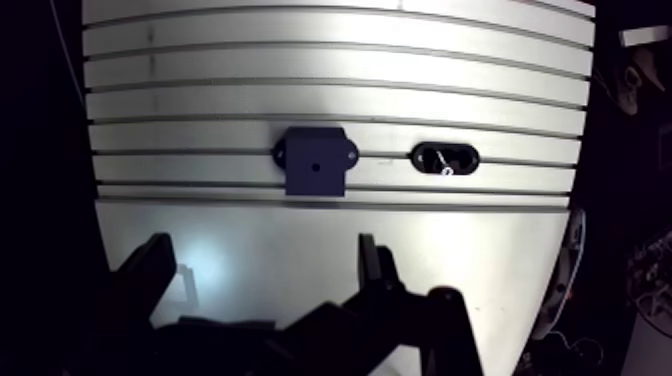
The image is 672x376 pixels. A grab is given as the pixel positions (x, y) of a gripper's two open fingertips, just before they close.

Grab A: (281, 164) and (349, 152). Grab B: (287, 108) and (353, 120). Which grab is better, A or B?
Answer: A

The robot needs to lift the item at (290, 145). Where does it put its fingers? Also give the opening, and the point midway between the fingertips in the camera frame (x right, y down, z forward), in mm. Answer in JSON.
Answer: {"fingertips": [[281, 159], [350, 159]], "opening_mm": 90, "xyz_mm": [-21, -50, 496]}

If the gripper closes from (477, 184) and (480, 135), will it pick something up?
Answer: No

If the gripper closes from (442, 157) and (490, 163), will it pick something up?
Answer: No

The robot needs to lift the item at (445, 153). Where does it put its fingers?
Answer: [[459, 185], [462, 135]]

